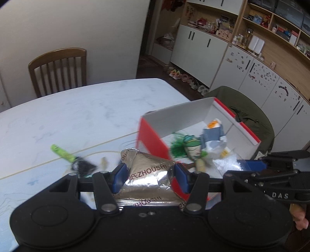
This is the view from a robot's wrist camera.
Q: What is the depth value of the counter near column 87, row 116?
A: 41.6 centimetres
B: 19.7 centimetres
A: A
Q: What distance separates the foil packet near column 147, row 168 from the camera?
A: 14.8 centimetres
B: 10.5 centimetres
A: A
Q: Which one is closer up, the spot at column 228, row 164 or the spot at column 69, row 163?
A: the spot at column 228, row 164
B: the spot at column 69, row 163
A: A
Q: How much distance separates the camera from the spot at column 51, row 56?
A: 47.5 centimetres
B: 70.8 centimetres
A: B
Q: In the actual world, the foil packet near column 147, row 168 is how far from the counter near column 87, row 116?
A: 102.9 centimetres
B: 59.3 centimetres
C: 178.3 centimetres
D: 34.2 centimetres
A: D
